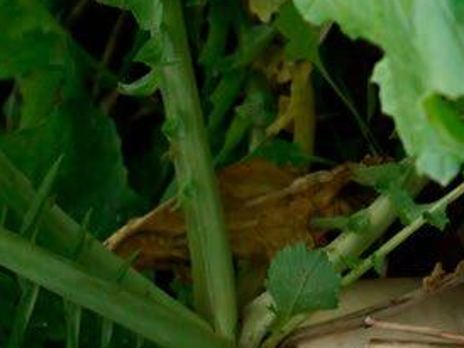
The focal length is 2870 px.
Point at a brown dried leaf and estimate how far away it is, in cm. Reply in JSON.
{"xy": [248, 214], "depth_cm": 111.4}
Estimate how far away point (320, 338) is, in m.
1.087
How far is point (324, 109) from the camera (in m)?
1.130
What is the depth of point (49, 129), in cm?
112.8
